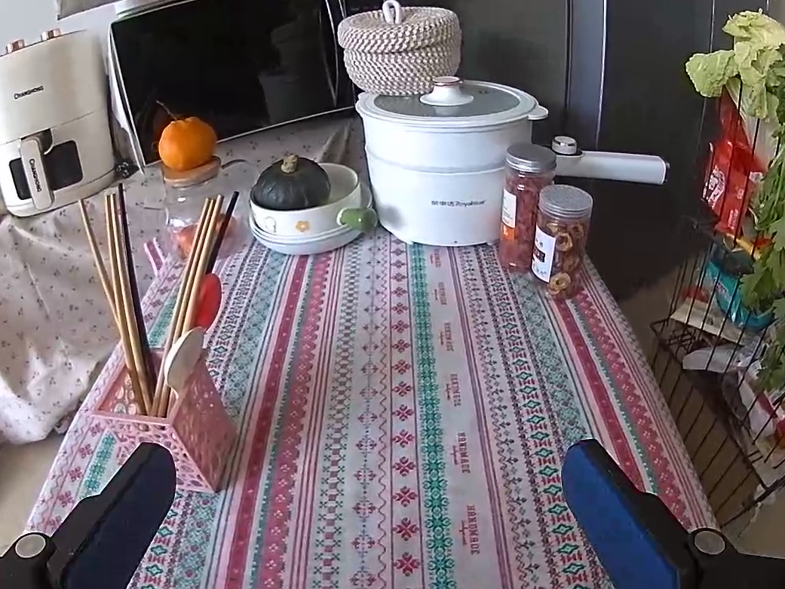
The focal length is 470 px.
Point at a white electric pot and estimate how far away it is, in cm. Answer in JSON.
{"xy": [436, 148], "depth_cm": 48.9}
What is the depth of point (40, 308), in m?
0.679
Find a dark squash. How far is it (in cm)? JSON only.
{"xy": [294, 182], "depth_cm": 56.8}
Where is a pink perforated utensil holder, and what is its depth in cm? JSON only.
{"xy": [198, 430], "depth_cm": 32.8}
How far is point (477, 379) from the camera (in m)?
0.422
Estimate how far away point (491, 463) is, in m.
0.349
